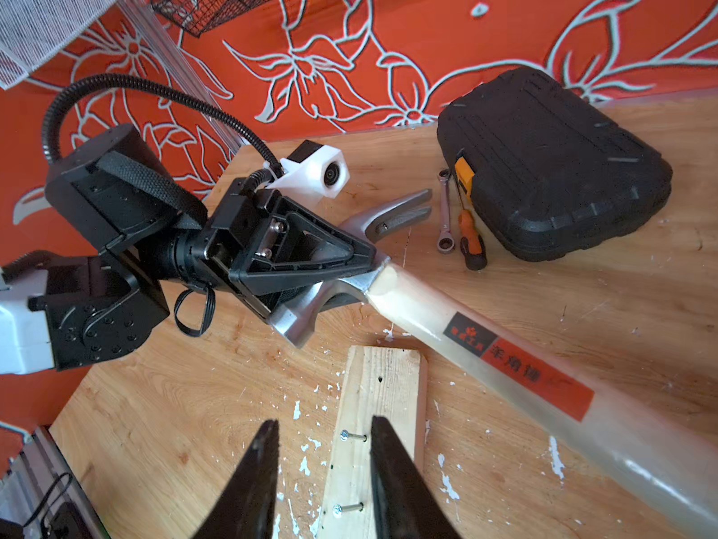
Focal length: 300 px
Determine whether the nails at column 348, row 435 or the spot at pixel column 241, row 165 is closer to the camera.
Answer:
The closer one is the nails at column 348, row 435.
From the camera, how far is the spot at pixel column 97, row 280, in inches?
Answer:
It's 8.5 inches away.
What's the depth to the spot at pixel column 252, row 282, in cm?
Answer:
Around 18.2 centimeters.
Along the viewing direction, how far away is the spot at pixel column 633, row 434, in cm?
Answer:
The spot at pixel column 633, row 434 sits about 13.0 centimeters away.
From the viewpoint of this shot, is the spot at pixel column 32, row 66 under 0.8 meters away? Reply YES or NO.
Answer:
YES.
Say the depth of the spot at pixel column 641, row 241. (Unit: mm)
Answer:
Roughly 337 millimeters from the viewpoint.
